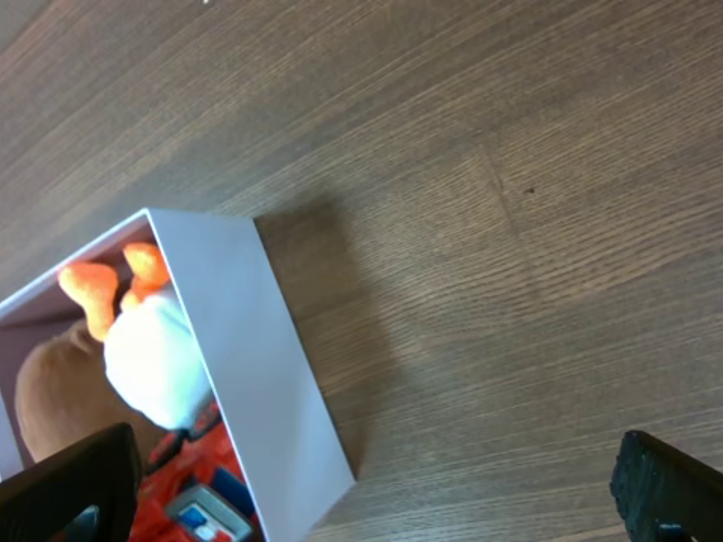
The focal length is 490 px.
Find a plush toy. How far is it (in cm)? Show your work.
Location: (154, 359)
Edges: (109, 266), (173, 429)
Span in pixels = √((173 − 109)² + (429 − 266)²) = 175 px
Physical span ≈ 10.6 cm
Distance from the camera = focal length × physical span / span in pixels = 490 × 10.6 / 175 = 29.7 cm
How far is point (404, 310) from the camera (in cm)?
30.3
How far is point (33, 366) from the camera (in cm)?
30.6
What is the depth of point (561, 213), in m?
0.268
